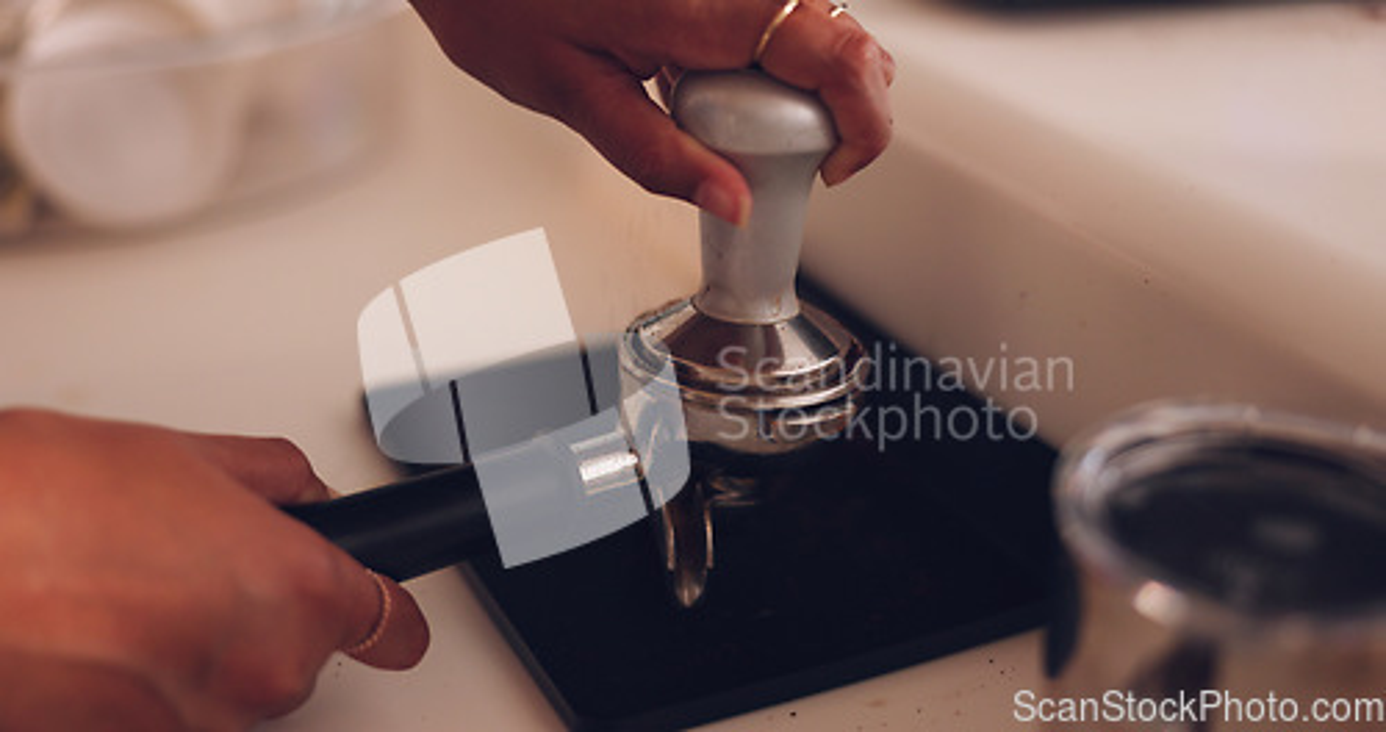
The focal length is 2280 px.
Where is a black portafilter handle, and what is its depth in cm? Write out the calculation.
Pixel: (408, 522)
Edge pixels: (284, 511), (489, 519)
Span in pixels = √((489 - 284)² + (519 - 511)²) = 205 px
Physical span ≈ 5.6 cm
Distance = focal length · physical span / span in pixels = 2280 · 5.6 / 205 = 62.3 cm
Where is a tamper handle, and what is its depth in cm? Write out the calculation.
Pixel: (772, 176)
Edge pixels: (752, 70), (755, 323)
Span in pixels = √((755 - 752)² + (323 - 70)²) = 253 px
Physical span ≈ 6.9 cm
Distance = focal length · physical span / span in pixels = 2280 · 6.9 / 253 = 62.2 cm
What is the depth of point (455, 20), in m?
0.77
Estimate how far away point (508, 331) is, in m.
0.80
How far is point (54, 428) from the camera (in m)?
0.57
